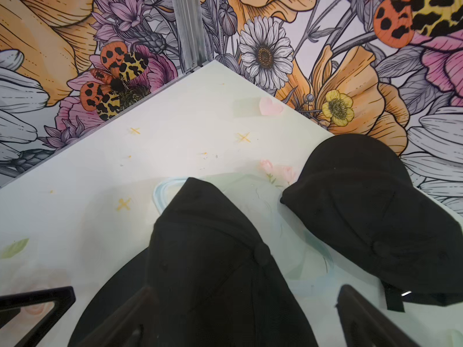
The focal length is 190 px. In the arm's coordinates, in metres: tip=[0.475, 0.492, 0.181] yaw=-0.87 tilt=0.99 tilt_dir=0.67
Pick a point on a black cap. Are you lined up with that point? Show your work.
Black cap: at (353, 198)
Spot straight below the gripper: (242, 297)
Error right in the image ~ 0.126 m
Error up in the image ~ 0.093 m
Image right, in the arm's axes = (cos(yaw), sin(yaw)) = (cos(-0.87), sin(-0.87)) = (0.645, -0.764)
Image up, in the arm's axes = (-sin(yaw), cos(yaw)) = (0.764, 0.645)
Move = error right * image right + error up * image up = 0.126 * (0.645, -0.764) + 0.093 * (0.764, 0.645) = (0.152, -0.036) m
Goal = tip + move = (0.475, 0.492) + (0.152, -0.036) = (0.627, 0.456) m
Length of the move = sqrt(0.152**2 + (-0.036)**2) = 0.156 m
Lined up (within 0.02 m)? 0.156 >= 0.02, so no
